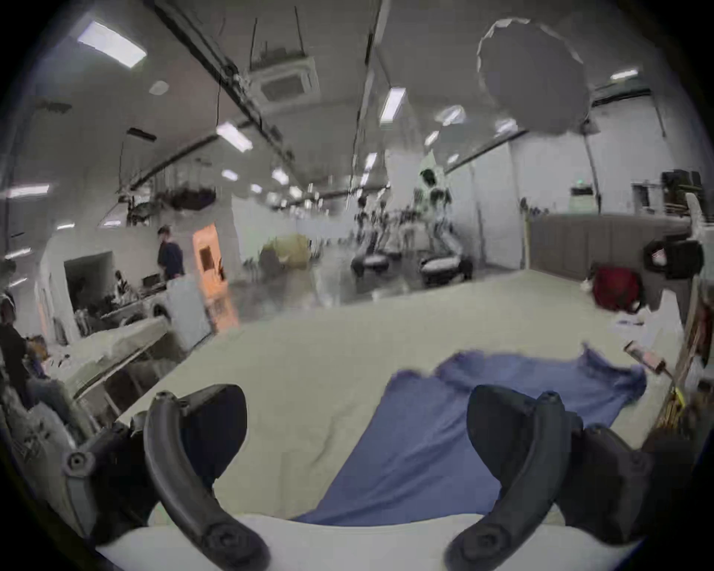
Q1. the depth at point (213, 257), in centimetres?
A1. Roughly 611 cm from the viewpoint.

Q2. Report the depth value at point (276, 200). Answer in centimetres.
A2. The camera is 727 cm from point (276, 200).

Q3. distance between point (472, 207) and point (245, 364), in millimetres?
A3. roughly 3807 mm

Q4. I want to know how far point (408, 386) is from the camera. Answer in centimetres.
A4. Maybe 46 cm.

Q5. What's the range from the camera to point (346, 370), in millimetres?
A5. Looks like 580 mm.

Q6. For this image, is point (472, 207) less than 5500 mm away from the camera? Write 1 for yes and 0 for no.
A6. 1

